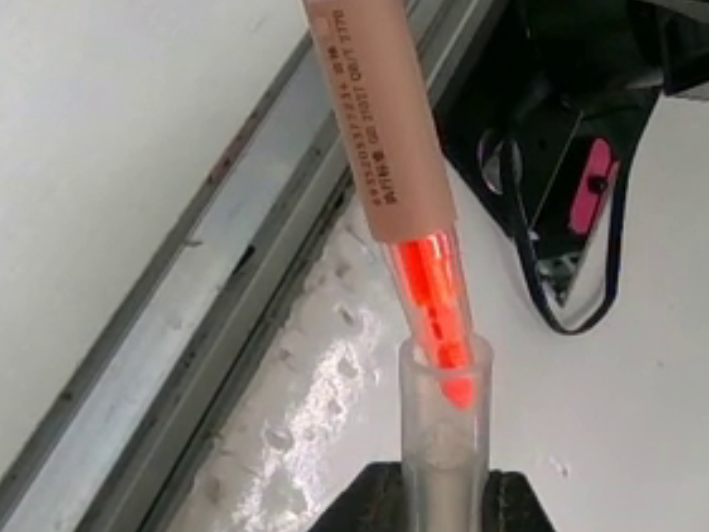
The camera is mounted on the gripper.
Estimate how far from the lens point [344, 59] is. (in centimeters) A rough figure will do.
~11 cm
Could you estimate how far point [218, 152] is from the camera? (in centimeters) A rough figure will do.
~34 cm
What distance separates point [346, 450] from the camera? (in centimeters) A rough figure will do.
~36 cm
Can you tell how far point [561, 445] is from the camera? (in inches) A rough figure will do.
~18 in
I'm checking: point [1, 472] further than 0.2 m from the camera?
Yes
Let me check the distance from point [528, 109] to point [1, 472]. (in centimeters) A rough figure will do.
~27 cm
